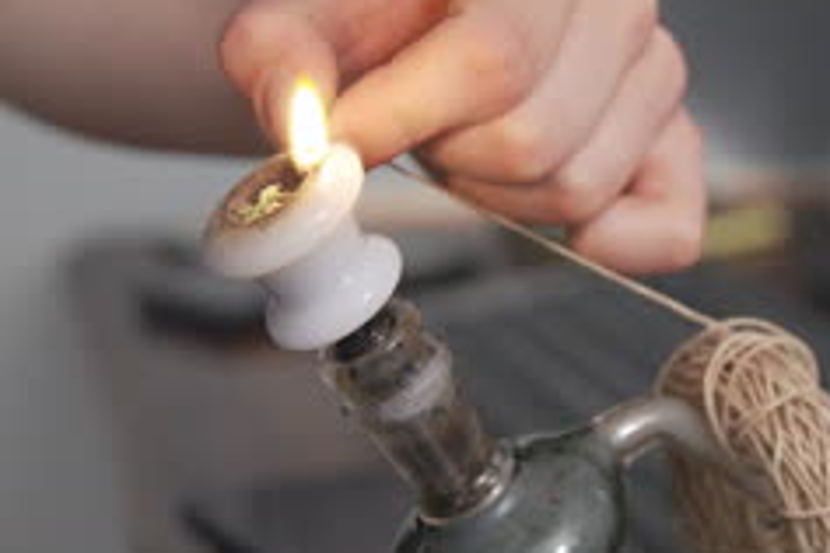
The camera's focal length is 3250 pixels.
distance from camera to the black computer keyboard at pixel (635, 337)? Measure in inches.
approximately 60.3 in
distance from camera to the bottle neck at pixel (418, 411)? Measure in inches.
approximately 35.8 in
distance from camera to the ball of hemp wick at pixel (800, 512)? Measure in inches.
approximately 37.7 in
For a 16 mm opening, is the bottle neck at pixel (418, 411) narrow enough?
no
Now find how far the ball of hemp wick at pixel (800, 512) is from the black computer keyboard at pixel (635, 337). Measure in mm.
approximately 583 mm
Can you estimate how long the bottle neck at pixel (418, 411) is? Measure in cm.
approximately 6.0 cm
